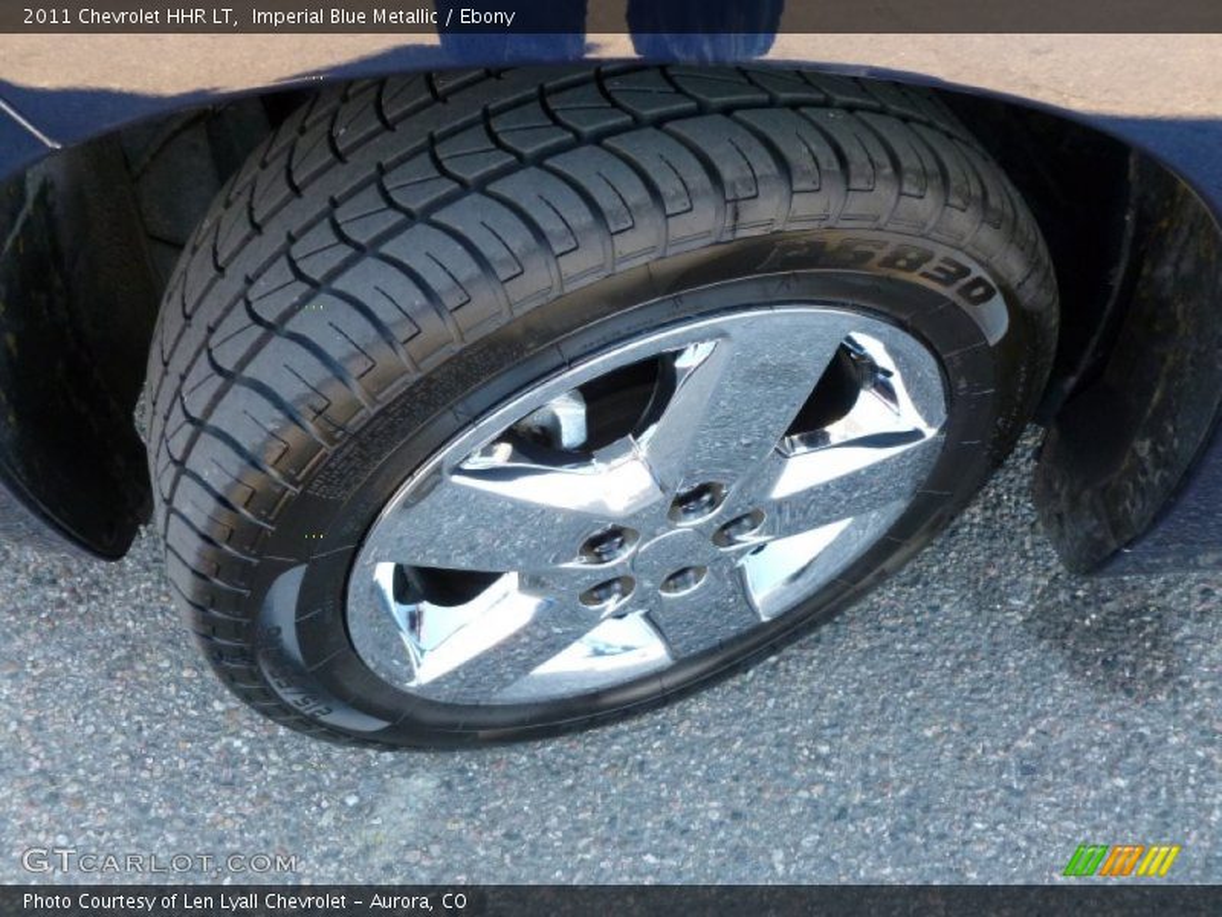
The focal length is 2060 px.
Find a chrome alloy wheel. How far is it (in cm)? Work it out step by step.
Position in the image: (645, 508)
Endpoints: (356, 641), (938, 370)
Apparent span = √((938 − 356)² + (641 − 370)²) = 642 px
True span ≈ 45.8 cm
Depth = focal length × true span ÷ apparent span = 2060 × 45.8 ÷ 642 = 147.0 cm
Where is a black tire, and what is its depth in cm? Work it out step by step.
Position in the image: (509, 269)
Endpoints: (155, 459), (992, 165)
Apparent span = √((992 − 155)² + (459 − 165)²) = 887 px
True span ≈ 55.7 cm
Depth = focal length × true span ÷ apparent span = 2060 × 55.7 ÷ 887 = 129.4 cm
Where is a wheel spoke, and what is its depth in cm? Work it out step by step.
Position in the image: (512, 514)
Endpoints: (368, 544), (656, 483)
Apparent span = √((656 − 368)² + (544 − 483)²) = 294 px
True span ≈ 20.1 cm
Depth = focal length × true span ÷ apparent span = 2060 × 20.1 ÷ 294 = 140.8 cm
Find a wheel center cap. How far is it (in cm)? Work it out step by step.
Position in the image: (672, 555)
Endpoints: (633, 569), (711, 543)
Apparent span = √((711 − 633)² + (569 − 543)²) = 82 px
True span ≈ 6.0 cm
Depth = focal length × true span ÷ apparent span = 2060 × 6.0 ÷ 82 = 150.7 cm
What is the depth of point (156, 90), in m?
1.178
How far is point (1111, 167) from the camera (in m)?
1.450
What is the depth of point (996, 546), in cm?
176.6
